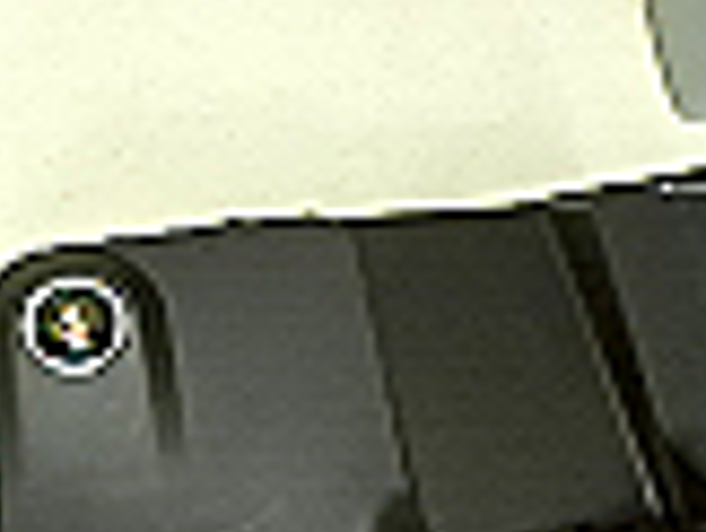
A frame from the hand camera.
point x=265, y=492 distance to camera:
46 centimetres
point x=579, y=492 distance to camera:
52 centimetres
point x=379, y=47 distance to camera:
83 centimetres
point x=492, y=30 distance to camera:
92 centimetres
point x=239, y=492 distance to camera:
45 centimetres
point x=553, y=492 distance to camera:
52 centimetres
